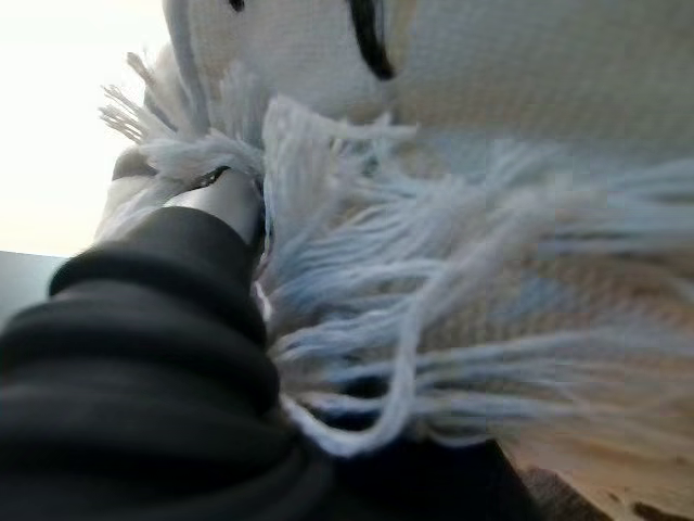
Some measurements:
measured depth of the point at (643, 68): 2 inches.
